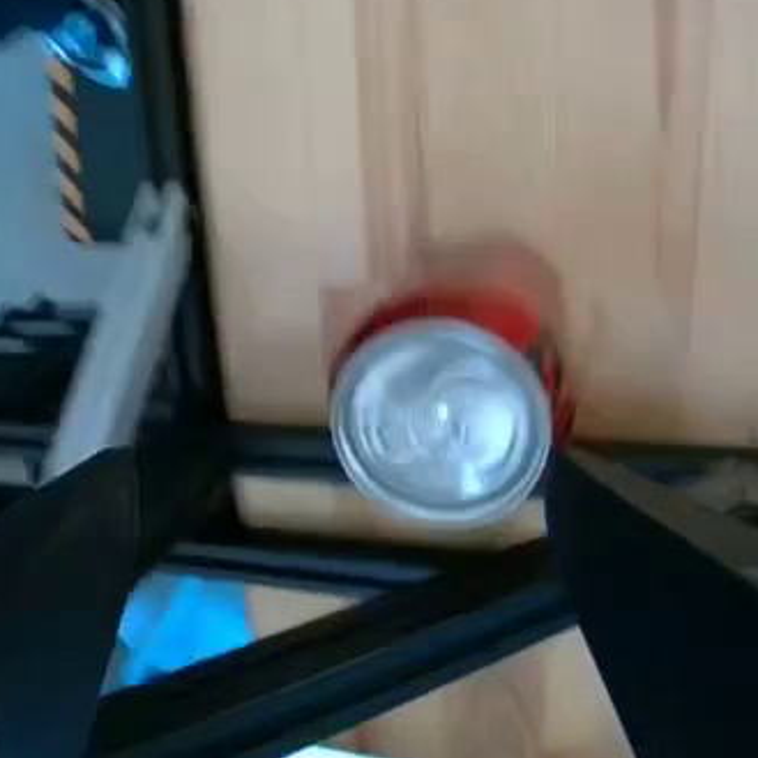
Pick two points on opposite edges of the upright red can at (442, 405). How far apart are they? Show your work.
Physical size: about 5.9 cm
Edges: (330, 405), (565, 405)
Apparent size = 565 - 330 = 235 px
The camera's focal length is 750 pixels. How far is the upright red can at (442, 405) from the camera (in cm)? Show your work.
Depth = focal length * physical size / apparent size = 750 * 5.9 / 235 = 18.8 cm
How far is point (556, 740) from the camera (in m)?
0.339
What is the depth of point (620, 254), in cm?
27.5
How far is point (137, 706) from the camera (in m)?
0.177
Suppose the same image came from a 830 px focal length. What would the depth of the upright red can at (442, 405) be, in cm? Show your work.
Depth = focal length * physical size / apparent size = 830 * 5.9 / 235 = 20.8 cm
